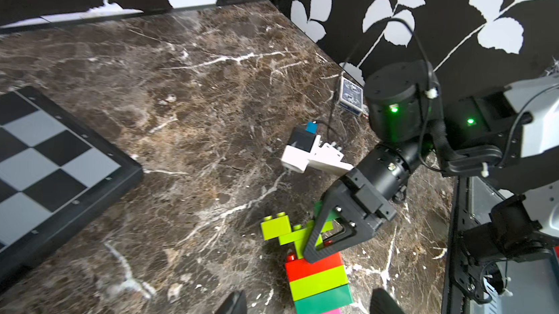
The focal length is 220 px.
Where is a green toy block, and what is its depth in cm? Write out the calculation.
Position in the image: (326, 301)
Endpoints: (296, 311), (350, 293)
Span in pixels = √((350 − 296)² + (311 − 293)²) = 57 px
Actual span ≈ 6.2 cm
Distance = focal length × actual span ÷ span in pixels = 220 × 6.2 ÷ 57 = 23.9 cm
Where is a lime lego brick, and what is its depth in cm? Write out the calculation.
Position in the image: (329, 279)
Endpoints: (291, 292), (346, 274)
Span in pixels = √((346 − 291)² + (292 − 274)²) = 58 px
Actual span ≈ 6.4 cm
Distance = focal length × actual span ÷ span in pixels = 220 × 6.4 ÷ 58 = 24.3 cm
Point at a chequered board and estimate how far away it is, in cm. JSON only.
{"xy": [50, 164], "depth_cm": 21.5}
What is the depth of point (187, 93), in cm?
36.3
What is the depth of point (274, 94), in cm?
45.5
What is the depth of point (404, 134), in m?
0.241
